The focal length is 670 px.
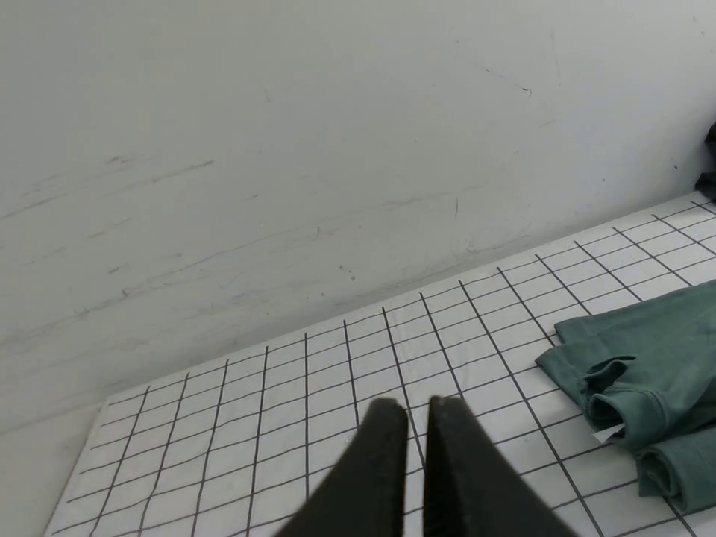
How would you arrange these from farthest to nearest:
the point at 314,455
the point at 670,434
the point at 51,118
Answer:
the point at 51,118 → the point at 314,455 → the point at 670,434

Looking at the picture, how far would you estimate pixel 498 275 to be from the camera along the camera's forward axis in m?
0.765

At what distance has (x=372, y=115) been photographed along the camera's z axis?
2.443 ft

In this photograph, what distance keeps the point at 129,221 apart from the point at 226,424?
0.259 metres

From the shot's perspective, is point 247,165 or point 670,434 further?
point 247,165

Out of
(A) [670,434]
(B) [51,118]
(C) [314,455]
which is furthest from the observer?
(B) [51,118]

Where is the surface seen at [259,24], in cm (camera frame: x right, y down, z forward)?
(-9.9, -24.7, 69.7)

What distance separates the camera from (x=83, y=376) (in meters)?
0.836

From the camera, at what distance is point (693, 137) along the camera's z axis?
0.786 meters

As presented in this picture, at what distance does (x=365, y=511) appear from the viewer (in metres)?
0.079

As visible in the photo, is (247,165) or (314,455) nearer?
(314,455)

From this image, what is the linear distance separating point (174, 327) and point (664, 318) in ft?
1.798

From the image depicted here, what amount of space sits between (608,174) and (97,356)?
0.649m

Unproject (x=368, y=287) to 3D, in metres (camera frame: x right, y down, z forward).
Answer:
(0.013, 0.023, 0.827)

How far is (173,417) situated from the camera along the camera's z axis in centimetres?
72.2

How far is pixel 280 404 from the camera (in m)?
0.674

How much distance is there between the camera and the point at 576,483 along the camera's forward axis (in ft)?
1.489

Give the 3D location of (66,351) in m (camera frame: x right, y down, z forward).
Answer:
(-0.342, 0.098, 0.823)

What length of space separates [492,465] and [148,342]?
78.9cm

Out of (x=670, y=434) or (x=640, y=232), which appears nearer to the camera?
(x=670, y=434)

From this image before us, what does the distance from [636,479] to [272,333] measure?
498 millimetres

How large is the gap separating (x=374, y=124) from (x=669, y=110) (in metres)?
0.348

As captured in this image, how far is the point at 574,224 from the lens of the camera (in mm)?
818
